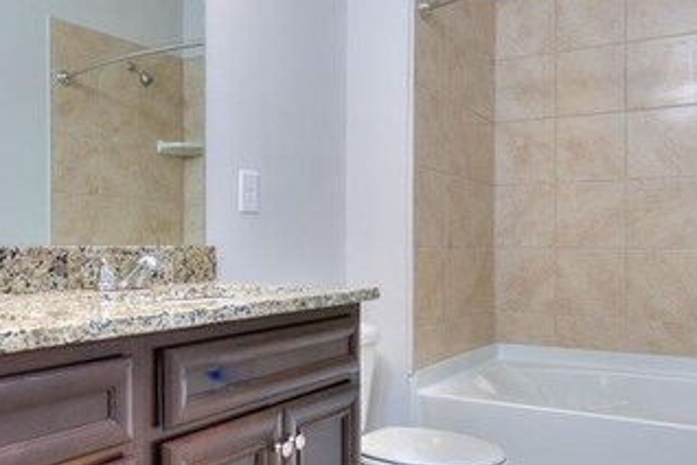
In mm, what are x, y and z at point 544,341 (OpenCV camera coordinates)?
(851, 471, 2843)

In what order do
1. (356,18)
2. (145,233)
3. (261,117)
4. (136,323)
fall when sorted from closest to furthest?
(136,323) → (145,233) → (261,117) → (356,18)

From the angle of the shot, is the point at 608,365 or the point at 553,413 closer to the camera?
the point at 553,413

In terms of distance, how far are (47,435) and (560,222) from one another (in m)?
2.37

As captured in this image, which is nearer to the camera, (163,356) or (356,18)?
(163,356)

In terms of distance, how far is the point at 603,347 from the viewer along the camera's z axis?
8.92 feet

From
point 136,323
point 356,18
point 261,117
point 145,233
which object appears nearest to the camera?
point 136,323

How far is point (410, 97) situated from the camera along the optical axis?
228cm

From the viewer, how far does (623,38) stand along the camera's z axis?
271 cm

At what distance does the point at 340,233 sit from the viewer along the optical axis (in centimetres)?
236

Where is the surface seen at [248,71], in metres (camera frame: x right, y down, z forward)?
(-0.29, -0.46, 1.93)

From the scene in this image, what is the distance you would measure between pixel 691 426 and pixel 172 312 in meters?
1.58

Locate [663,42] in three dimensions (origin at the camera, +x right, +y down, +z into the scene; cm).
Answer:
(126, -76, 264)

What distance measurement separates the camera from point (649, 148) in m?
2.65

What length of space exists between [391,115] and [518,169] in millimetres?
874

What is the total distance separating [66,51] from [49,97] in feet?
0.39

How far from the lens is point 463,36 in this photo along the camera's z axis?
2668 mm

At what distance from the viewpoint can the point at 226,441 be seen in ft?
3.70

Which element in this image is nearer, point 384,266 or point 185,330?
point 185,330

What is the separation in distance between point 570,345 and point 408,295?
0.94 m

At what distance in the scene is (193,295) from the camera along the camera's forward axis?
5.02 feet

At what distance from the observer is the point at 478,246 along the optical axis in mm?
2798

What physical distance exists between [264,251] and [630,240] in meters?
1.57
